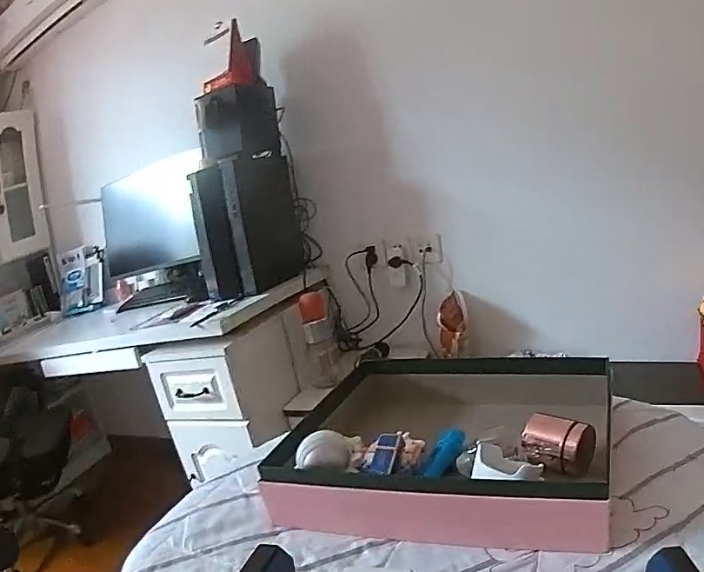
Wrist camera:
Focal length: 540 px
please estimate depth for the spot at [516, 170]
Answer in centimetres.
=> 137.7 centimetres.
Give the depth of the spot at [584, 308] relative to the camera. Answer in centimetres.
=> 137.2 centimetres.
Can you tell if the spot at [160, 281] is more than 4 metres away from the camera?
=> Nope.
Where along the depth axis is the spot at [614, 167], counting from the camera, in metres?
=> 1.264 metres.
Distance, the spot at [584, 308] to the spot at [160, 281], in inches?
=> 57.4 inches.
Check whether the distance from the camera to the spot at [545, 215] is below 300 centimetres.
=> Yep.
